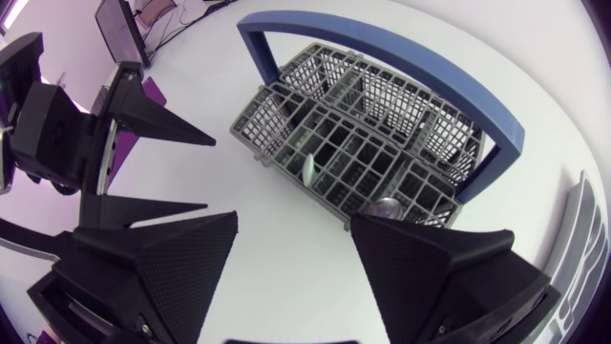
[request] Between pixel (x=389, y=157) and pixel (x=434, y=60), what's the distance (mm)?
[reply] 98 millimeters
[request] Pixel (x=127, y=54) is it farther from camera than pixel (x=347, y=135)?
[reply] yes
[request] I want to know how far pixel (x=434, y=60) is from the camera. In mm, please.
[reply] 75 millimeters
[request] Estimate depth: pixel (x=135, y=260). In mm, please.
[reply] 36 millimeters
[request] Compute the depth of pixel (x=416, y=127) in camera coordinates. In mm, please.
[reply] 164 millimeters
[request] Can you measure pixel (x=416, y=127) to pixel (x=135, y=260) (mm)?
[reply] 196 millimeters
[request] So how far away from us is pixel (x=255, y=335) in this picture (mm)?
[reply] 234 millimeters
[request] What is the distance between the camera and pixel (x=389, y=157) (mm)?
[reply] 163 millimeters
